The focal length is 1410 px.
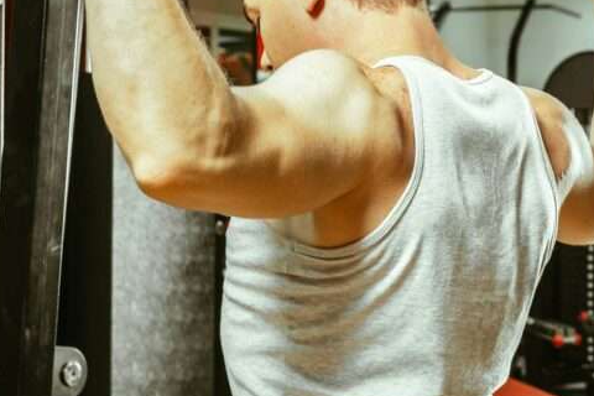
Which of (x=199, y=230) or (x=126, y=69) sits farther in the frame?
(x=199, y=230)

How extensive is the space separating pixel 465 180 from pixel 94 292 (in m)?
1.83

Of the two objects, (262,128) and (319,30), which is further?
(319,30)

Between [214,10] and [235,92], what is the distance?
4.54 metres

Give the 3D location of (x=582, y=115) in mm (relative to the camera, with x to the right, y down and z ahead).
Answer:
(1356, -393, 6631)

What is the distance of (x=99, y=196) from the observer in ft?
9.88

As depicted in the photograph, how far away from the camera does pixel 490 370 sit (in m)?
1.33

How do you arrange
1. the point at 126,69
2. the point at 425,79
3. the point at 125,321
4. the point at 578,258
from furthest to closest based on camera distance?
the point at 578,258
the point at 125,321
the point at 425,79
the point at 126,69

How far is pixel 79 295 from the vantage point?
3.00m

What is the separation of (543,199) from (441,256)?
0.55 feet

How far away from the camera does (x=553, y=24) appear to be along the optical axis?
11.4 meters

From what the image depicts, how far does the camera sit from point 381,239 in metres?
1.23

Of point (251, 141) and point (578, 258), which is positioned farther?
point (578, 258)

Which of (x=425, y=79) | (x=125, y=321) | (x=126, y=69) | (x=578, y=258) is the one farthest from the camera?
(x=578, y=258)

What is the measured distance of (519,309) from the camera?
1376 millimetres

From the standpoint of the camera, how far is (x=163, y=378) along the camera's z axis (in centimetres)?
336

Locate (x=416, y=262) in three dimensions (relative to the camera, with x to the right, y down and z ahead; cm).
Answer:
(11, 6, 125)

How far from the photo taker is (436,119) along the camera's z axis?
4.13ft

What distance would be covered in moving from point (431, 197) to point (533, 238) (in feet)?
0.56

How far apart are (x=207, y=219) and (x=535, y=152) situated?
7.15ft

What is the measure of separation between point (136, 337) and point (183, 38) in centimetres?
227

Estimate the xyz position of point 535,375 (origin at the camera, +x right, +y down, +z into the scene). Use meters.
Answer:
(1.26, 0.94, 7.37)

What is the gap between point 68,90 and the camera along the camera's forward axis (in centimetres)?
207
